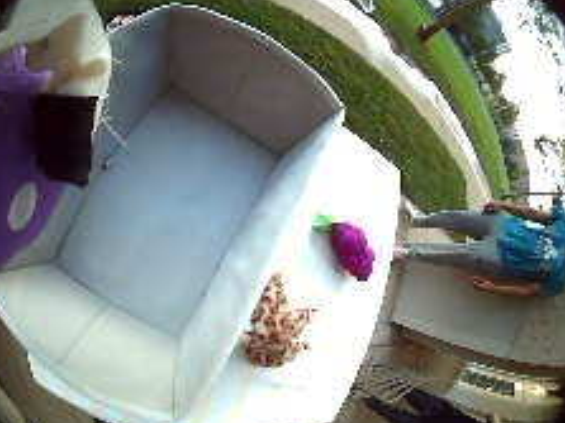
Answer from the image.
Give me the range from the camera to the point at (176,168). In inches, please.
9.3 in

Check whether the distance from the camera to the point at (396,348) is below 110 in.
yep

farther from camera: the point at (399,115) than the point at (160,135)?
yep

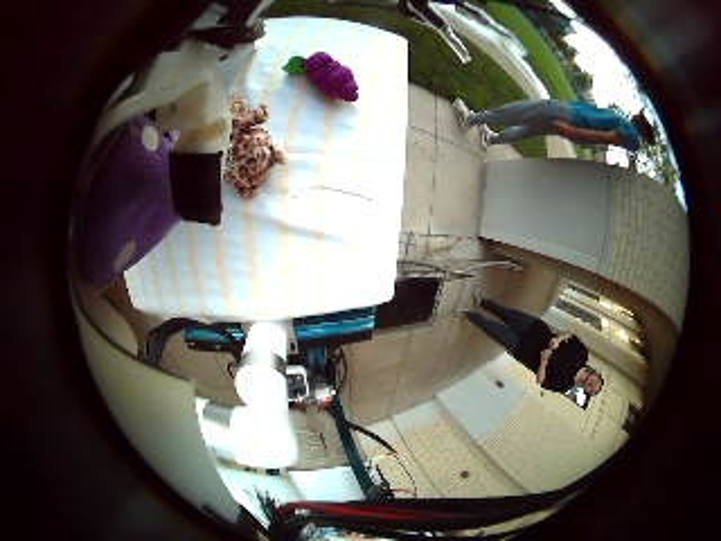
Give me the range from the camera to the point at (368,140). In inches, please.
11.5 in

Check whether the distance from the camera to the point at (316,206) is below 30 in.
yep

farther from camera: the point at (361,355) than the point at (442,357)?
nope

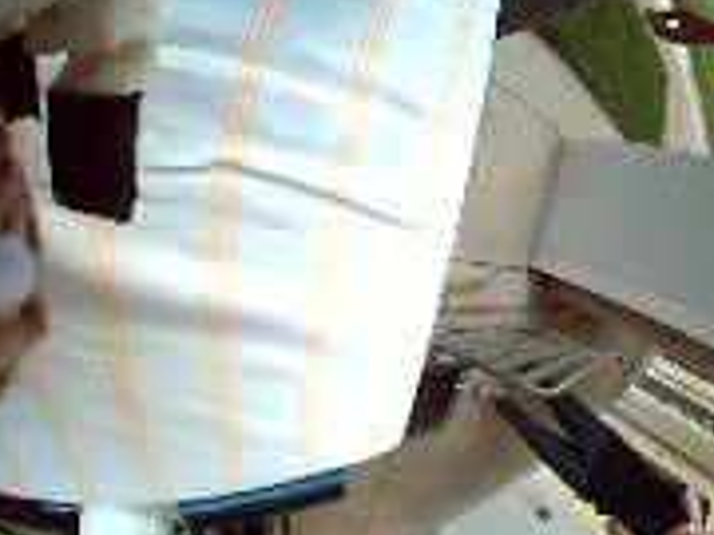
Give me the range from the camera to the point at (557,156). In inches, please.
53.2 in

Check whether the distance from the camera to the point at (509,200) is below 36 in.
nope

farther from camera: the point at (458,485) than the point at (287,346)?
yep

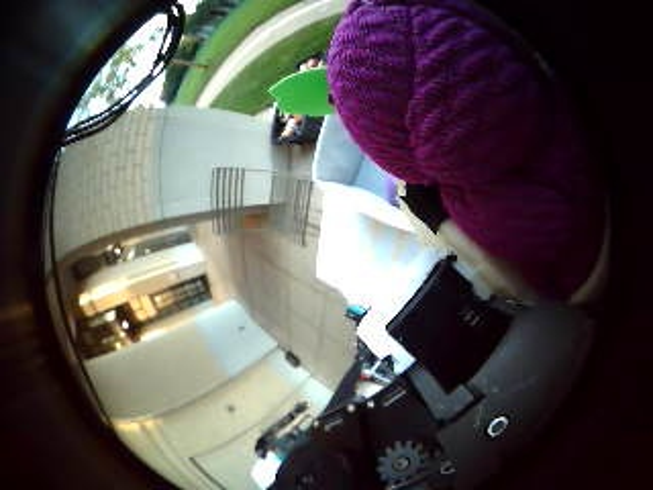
Give me the range from the camera to the point at (247,305). In inches, please.
128.1 in

Check whether the distance from the camera to the point at (288,154) is below 20 in.
nope

farther from camera: the point at (227,260) than the point at (278,254)?
yep

